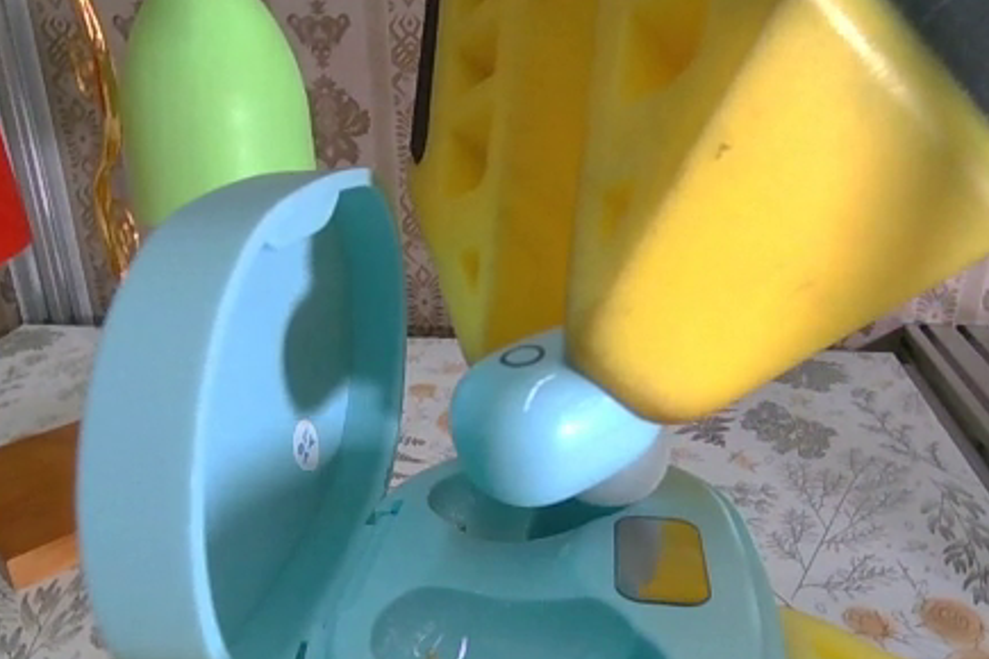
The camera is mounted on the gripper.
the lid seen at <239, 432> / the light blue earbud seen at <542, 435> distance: 1in.
